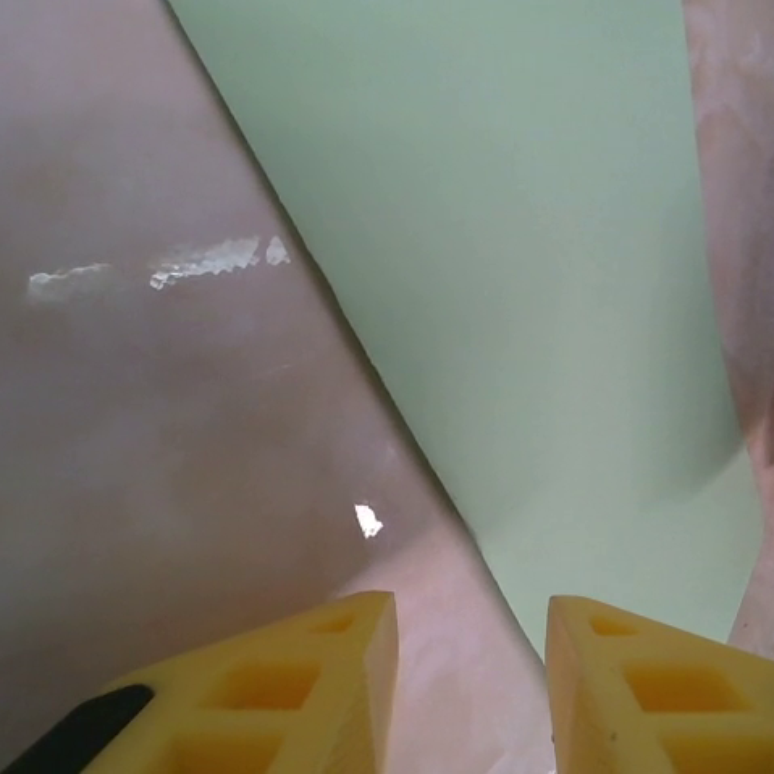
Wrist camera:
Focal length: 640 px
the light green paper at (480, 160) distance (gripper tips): 3 in.
